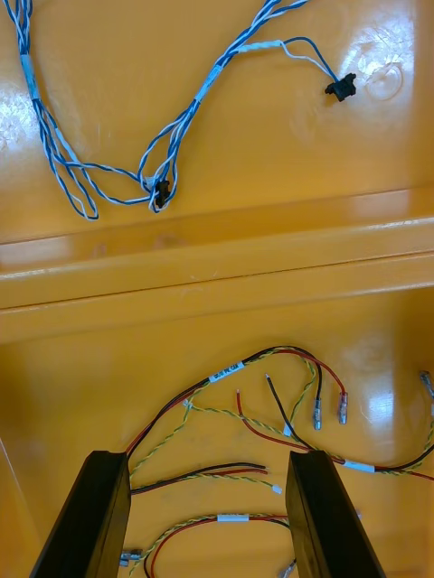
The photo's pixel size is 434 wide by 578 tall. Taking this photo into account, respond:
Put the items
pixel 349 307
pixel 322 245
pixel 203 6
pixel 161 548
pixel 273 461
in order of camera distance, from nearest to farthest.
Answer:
1. pixel 322 245
2. pixel 203 6
3. pixel 349 307
4. pixel 273 461
5. pixel 161 548

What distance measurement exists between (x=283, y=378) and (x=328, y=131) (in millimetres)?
149

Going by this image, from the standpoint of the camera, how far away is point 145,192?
0.19 metres

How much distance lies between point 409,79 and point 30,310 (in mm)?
214

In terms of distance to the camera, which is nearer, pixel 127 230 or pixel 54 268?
pixel 54 268

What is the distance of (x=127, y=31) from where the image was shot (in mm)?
170

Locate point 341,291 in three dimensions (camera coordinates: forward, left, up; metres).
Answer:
(0.147, -0.054, -0.001)

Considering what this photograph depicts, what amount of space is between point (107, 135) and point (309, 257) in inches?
4.81

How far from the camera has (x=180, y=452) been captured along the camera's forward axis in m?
0.25

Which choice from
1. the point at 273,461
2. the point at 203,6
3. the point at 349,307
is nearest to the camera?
the point at 203,6

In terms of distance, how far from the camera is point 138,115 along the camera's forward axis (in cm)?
18.2

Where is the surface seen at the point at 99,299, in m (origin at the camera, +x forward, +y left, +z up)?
(0.146, 0.045, -0.004)

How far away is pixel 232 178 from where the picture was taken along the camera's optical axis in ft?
0.63

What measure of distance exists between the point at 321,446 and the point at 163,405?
4.52 inches

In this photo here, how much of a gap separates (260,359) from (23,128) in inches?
7.36

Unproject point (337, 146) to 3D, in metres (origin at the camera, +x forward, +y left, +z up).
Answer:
(0.190, -0.069, 0.076)

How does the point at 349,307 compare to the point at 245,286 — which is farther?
the point at 349,307

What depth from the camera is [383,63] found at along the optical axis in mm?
178

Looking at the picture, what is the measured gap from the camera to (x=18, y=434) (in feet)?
0.79

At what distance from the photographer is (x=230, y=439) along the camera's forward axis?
244mm

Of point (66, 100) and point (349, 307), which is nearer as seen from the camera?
point (66, 100)

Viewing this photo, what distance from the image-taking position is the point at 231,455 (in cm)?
24.9

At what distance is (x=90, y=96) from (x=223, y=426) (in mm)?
213
